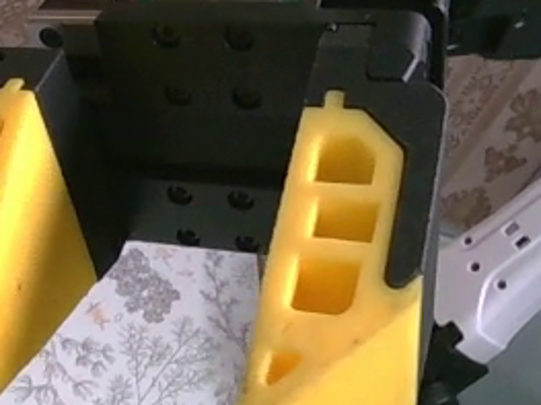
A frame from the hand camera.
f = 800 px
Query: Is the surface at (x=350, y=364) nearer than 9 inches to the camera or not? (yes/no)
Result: yes
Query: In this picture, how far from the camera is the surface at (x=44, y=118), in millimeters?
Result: roughly 165 millimeters
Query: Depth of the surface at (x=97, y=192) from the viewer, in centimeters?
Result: roughly 19.5 centimeters
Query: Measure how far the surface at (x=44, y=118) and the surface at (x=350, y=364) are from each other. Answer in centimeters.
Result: roughly 8.4 centimeters
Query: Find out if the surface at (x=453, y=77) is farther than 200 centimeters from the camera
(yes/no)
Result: no
